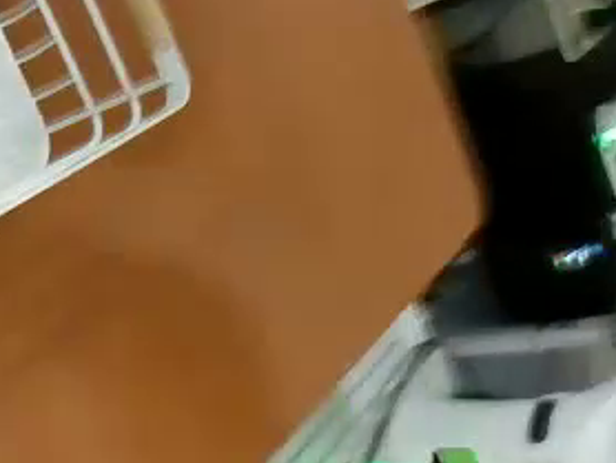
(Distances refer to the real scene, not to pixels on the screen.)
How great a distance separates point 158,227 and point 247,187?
10.5 centimetres

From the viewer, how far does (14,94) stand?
1.567ft

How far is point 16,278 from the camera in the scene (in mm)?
463

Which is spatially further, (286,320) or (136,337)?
(286,320)

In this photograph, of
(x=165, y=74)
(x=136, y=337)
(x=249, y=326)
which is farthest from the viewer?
(x=249, y=326)

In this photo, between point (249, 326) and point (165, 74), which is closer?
point (165, 74)

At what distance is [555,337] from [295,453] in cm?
138.6

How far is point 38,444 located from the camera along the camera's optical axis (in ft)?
1.500

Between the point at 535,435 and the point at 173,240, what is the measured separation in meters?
0.469

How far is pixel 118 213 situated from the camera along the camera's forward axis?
53.4 centimetres

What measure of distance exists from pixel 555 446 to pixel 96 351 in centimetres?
52.2

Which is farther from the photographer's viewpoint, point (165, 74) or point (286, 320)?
point (286, 320)

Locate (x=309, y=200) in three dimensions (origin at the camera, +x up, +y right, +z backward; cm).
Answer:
(2.7, 0.1, -70.5)

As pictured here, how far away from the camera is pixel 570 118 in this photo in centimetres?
174.8

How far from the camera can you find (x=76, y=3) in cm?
52.9

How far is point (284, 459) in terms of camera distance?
75.8cm

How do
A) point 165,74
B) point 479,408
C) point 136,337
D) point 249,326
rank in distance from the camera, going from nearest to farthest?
point 165,74 < point 136,337 < point 249,326 < point 479,408

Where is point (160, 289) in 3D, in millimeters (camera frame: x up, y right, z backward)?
(-40, -102, -554)

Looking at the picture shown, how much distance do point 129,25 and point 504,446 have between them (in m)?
0.572

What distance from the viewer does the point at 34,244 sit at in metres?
0.476

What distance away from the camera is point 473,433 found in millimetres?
863

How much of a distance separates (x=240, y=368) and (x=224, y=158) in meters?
0.164

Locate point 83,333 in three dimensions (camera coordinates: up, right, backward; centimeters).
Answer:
(-6.5, -14.3, -49.8)
